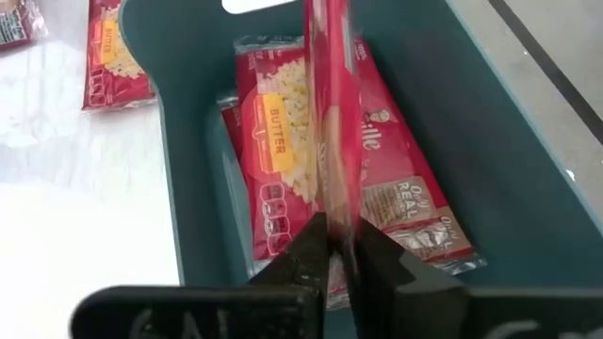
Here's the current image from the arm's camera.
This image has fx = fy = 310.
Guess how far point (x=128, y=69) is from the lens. 11.5 in or so.
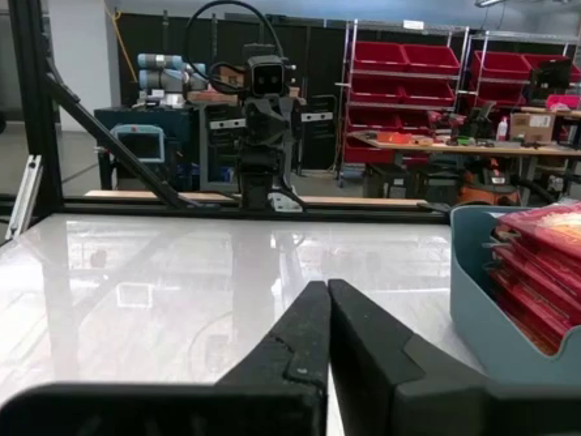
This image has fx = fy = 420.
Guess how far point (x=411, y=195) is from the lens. 114.6 in or so.
